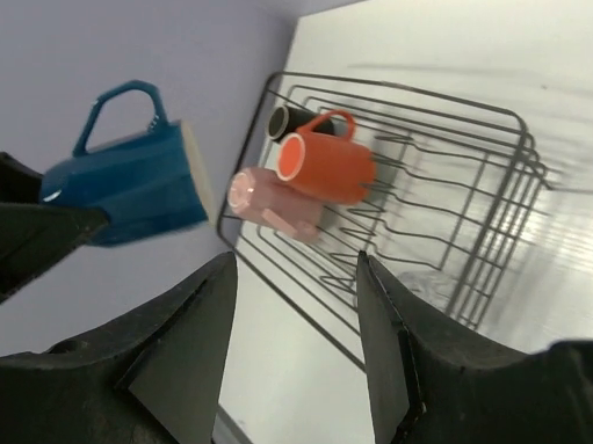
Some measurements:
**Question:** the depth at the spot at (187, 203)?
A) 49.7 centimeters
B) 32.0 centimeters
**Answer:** B)

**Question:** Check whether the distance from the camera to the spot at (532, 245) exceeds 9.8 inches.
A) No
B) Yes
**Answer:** B)

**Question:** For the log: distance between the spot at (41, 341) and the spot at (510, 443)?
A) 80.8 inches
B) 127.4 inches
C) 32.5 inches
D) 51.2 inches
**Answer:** C)

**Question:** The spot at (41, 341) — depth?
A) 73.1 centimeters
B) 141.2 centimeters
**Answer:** A)

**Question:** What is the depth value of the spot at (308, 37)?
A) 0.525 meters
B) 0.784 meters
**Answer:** B)

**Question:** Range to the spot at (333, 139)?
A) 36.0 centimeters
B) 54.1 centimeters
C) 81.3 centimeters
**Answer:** B)

